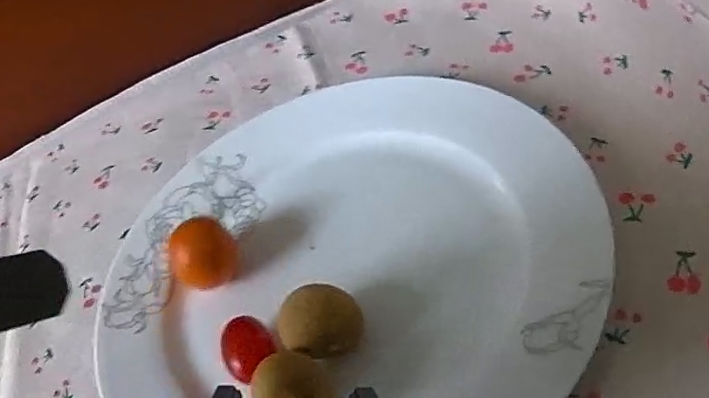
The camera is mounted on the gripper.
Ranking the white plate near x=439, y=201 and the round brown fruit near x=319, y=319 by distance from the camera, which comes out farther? white plate
